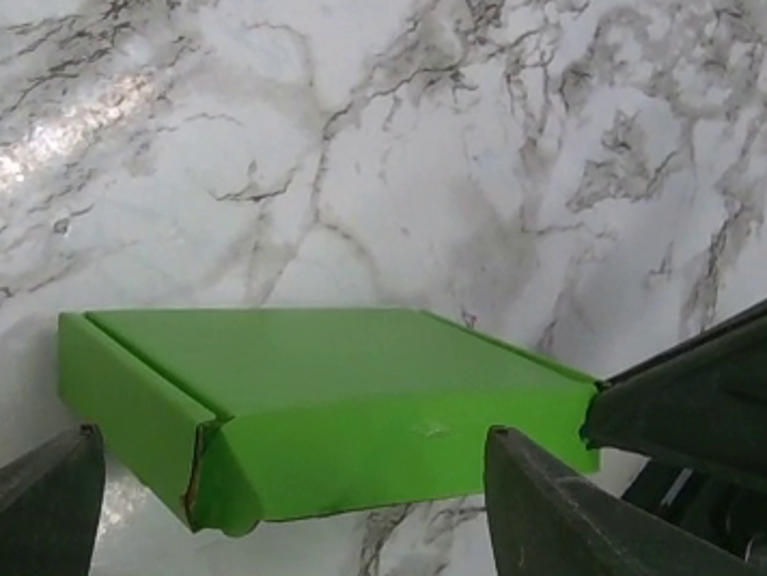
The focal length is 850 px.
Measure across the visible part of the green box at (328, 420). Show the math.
True size ≈ 12.6 cm
Endpoints: (98, 423), (583, 417)
Size in pixels = sqrt((583 - 98)^2 + (423 - 417)^2) = 485 px
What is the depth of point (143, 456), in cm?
17.9
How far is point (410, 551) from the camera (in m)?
0.29
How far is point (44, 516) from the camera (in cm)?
11.8
